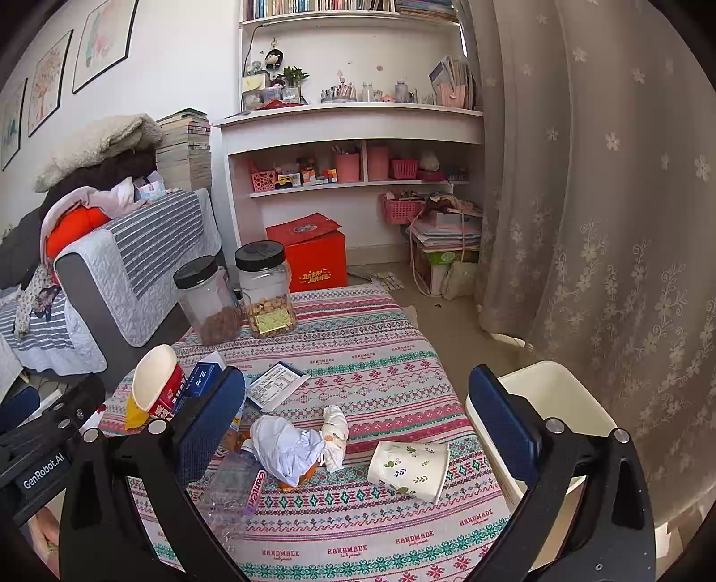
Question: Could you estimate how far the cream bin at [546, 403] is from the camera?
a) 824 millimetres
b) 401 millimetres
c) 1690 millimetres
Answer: b) 401 millimetres

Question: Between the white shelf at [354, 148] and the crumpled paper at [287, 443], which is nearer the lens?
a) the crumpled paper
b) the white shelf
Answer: a) the crumpled paper

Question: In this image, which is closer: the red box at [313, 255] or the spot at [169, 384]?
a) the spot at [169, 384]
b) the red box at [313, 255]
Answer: a) the spot at [169, 384]

